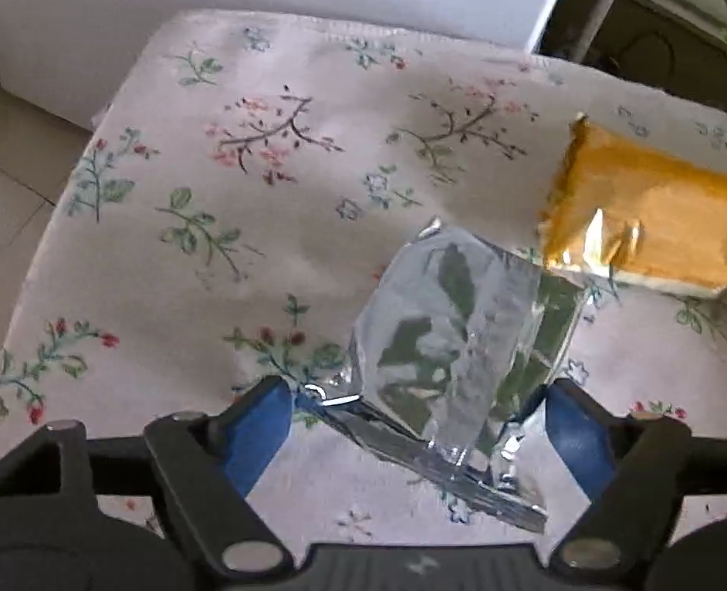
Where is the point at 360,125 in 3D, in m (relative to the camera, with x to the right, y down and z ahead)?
(-0.002, -0.072, 0.236)

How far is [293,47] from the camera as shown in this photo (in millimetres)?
255

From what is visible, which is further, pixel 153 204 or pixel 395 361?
pixel 153 204

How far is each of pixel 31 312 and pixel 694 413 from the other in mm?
240

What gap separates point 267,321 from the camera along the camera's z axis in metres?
0.185

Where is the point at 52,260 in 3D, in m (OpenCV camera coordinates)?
(-0.111, -0.010, 0.183)

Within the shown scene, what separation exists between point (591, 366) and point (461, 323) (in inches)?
3.14

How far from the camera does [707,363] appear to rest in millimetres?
200

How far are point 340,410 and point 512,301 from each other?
0.166ft

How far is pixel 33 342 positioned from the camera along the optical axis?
0.168 m

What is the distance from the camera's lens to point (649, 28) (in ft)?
2.050

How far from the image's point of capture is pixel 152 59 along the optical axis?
239 millimetres

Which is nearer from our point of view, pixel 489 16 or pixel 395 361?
pixel 395 361

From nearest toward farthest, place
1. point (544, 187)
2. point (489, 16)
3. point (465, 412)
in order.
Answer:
point (465, 412) → point (544, 187) → point (489, 16)

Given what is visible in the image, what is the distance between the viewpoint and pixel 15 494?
0.075 meters

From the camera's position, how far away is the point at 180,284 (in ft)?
0.612

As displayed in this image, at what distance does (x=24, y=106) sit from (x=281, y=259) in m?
0.545

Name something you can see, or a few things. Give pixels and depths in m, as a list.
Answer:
- floral worktop (182, 211): 0.201 m
